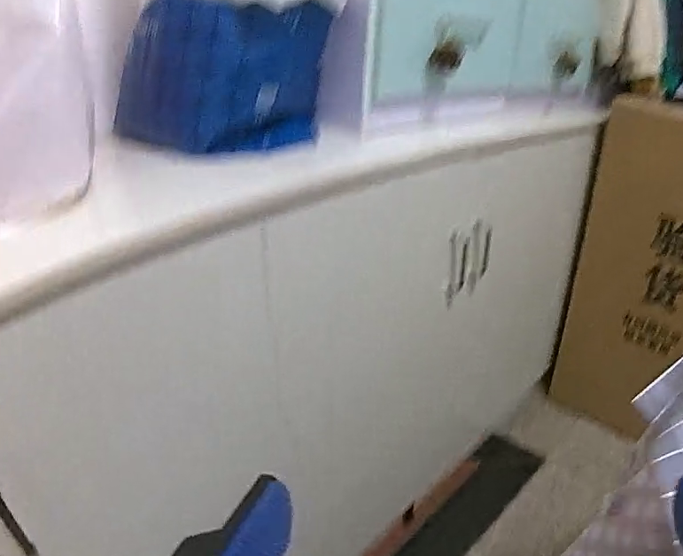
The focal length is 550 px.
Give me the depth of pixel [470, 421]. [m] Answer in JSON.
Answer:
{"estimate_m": 1.109}
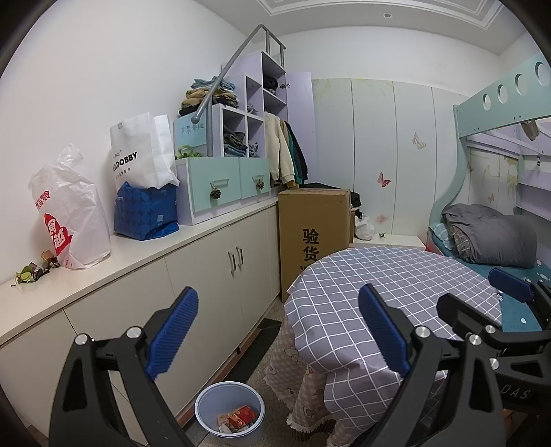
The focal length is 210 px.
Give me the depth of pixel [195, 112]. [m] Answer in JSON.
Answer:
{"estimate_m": 1.009}
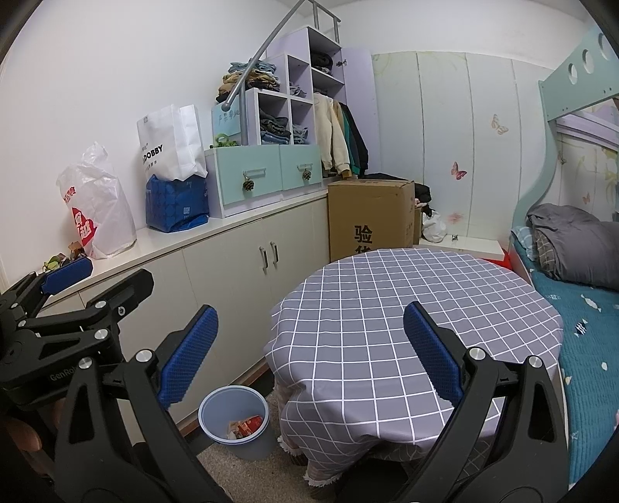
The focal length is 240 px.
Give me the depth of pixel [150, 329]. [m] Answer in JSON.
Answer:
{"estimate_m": 0.602}
